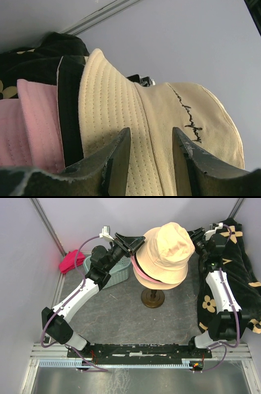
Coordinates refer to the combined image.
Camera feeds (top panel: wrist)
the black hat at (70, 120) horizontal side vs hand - Left.
